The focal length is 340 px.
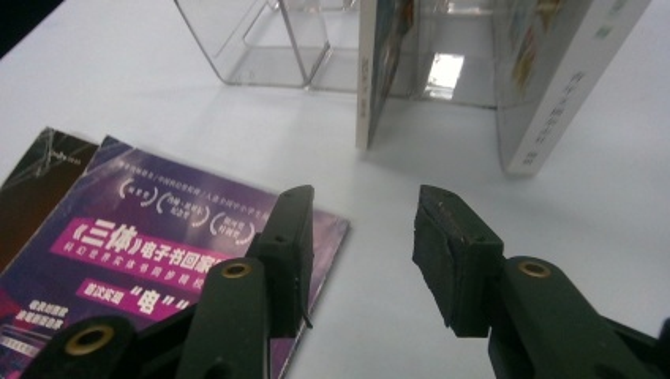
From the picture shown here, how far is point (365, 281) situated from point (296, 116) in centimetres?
13.0

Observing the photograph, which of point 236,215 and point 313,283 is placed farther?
point 236,215

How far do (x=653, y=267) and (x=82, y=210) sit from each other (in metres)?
0.316

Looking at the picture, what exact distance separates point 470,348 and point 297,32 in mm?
207

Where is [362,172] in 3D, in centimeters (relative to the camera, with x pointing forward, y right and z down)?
(21.2, 1.7, -1.1)

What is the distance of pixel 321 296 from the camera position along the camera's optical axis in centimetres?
17.7

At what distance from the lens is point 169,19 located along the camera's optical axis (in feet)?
1.185

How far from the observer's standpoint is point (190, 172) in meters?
0.221

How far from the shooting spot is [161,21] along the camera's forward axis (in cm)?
36.3

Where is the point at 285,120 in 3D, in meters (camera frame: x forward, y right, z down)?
(0.247, -0.036, -0.050)

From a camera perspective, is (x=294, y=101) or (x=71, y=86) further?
(x=71, y=86)

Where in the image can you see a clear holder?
(271, 38)

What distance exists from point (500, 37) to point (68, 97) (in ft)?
1.217

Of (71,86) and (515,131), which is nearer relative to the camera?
(515,131)

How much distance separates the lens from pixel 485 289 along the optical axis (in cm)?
7.0

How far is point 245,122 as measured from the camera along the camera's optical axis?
0.833 ft

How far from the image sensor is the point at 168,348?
0.210ft

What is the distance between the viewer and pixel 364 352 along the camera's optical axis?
16.0 centimetres
